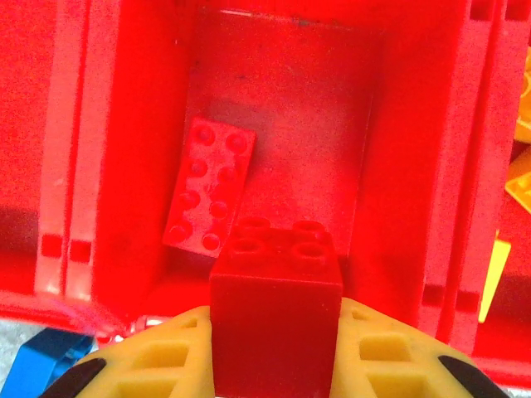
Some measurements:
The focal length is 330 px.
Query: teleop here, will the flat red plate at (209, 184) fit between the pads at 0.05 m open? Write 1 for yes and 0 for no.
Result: 1
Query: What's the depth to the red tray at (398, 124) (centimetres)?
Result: Estimated at 13.4 cm.
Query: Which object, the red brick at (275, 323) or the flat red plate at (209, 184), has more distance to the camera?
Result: My answer is the flat red plate.
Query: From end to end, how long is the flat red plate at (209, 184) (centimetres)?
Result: I'd say 6.3 cm.
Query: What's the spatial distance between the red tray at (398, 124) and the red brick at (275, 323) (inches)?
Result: It comes to 3.9 in.
